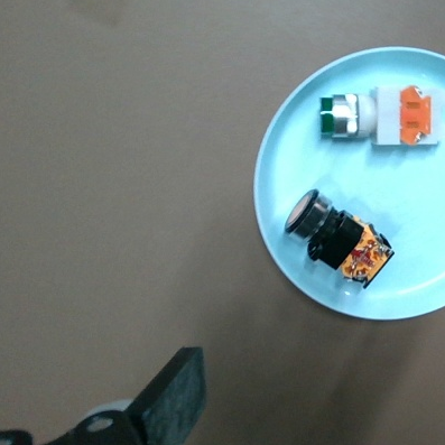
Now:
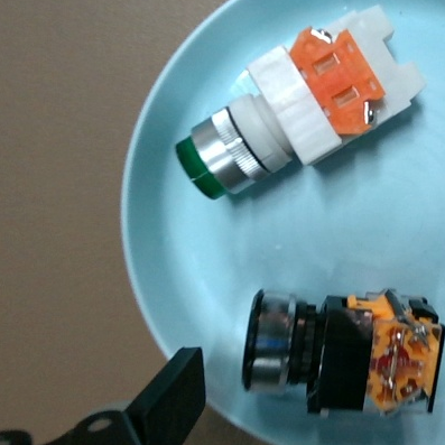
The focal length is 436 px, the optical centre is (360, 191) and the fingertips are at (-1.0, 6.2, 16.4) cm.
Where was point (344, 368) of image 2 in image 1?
[339, 246]
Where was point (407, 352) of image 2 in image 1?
[370, 255]
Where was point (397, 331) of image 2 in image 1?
[371, 243]
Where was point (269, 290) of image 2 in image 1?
[320, 192]
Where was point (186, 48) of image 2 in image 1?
[351, 56]
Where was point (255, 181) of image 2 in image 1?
[346, 136]
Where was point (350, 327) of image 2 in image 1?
[351, 230]
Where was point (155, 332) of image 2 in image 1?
[256, 182]
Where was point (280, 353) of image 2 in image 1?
[316, 224]
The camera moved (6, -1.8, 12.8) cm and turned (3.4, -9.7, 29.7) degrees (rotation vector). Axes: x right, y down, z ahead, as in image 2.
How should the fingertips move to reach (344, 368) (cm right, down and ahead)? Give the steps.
In image 1: (339, 246)
Lens distortion: small
Corrected for the turn = (339, 246) rotated by (-3.4, 9.7, -29.7) degrees = (447, 256)
Parallax in y = 256 - 368 = -112 px
Pixels from centre = 256 - 191 = 65 px
Depth = (focal length × move down - pixels from centre × move ahead) / parallax = (436 × (-1.8) - 65 × 12.8) / (-112) = (-784.8 - 832) / (-112) = -1616.8 / (-112) = 14.4 cm
Right of the camera = (x - centre x) × depth / focal length = (344 - 360) × 14.4 / 436 = -0.5 cm
Down from the camera = (y - centre y) × depth / focal length = (368 - 191) × 14.4 / 436 = 5.8 cm
Offset = (right, down, depth) - fingertips = (-0.5, 5.8, 14.4) - (-1.0, 6.2, 16.4) = (0.5, -0.4, -2.0) cm
Would the fingertips close on that exact spot? yes
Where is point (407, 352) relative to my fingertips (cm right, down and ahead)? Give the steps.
In image 1: (370, 255)
Lens distortion: small
Corrected for the turn = (370, 255) rotated by (-3.4, 9.7, -29.7) degrees = (481, 249)
Parallax in y = 249 - 352 = -103 px
Pixels from centre = 249 - 191 = 58 px
Depth = (focal length × move down - pixels from centre × move ahead) / parallax = (436 × (-1.8) - 58 × 12.8) / (-103) = (-784.8 - 742.4) / (-103) = -1527.2 / (-103) = 14.8 cm
Right of the camera = (x - centre x) × depth / focal length = (407 - 360) × 14.8 / 436 = 1.6 cm
Down from the camera = (y - centre y) × depth / focal length = (352 - 191) × 14.8 / 436 = 5.5 cm
Offset = (right, down, depth) - fingertips = (1.6, 5.5, 14.8) - (-1.0, 6.2, 16.4) = (2.6, -0.7, -1.6) cm
Would the fingertips close on that exact spot? maybe
